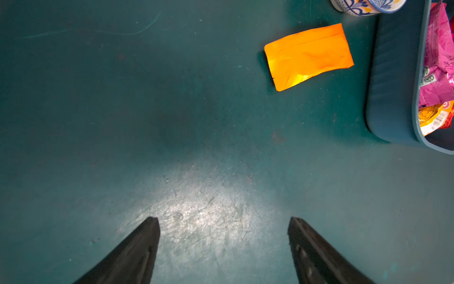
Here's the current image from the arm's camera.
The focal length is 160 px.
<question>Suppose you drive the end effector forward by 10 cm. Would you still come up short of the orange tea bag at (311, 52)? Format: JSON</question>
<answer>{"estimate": true}</answer>
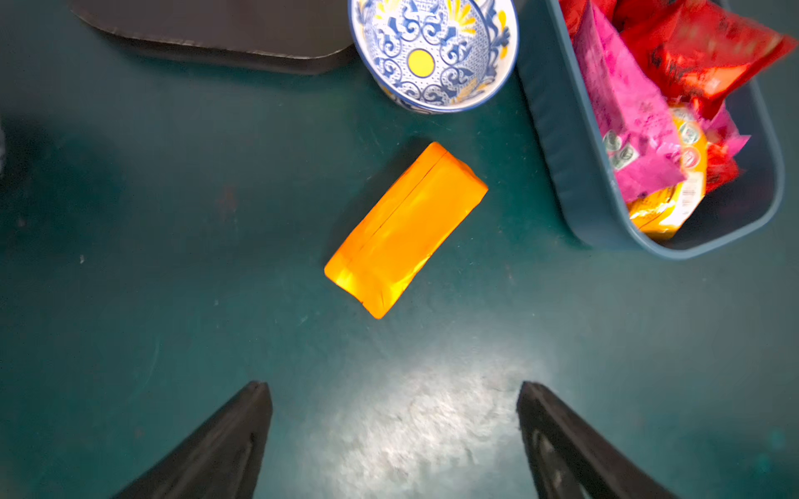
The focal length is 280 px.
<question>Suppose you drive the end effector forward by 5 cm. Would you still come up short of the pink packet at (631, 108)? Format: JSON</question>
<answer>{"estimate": true}</answer>
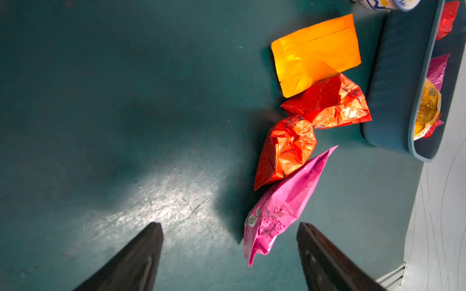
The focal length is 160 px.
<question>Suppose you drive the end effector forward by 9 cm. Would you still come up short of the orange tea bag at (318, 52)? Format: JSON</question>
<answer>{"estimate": true}</answer>
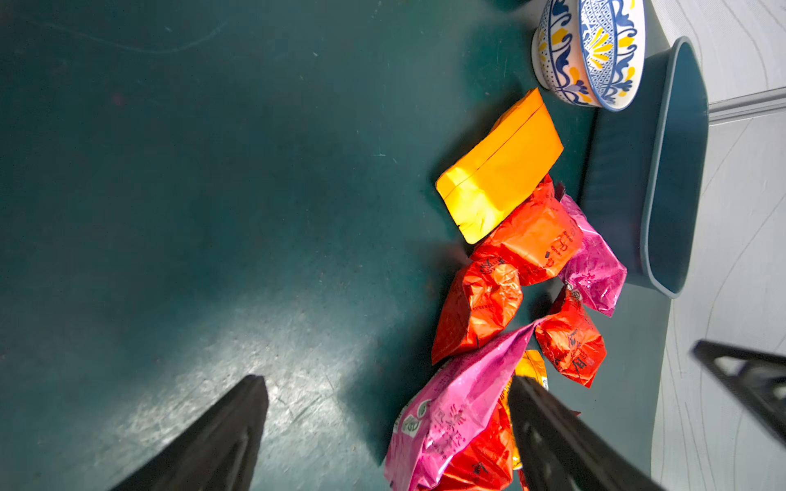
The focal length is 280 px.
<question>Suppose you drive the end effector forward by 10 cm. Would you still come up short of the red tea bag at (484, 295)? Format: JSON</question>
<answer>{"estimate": false}</answer>
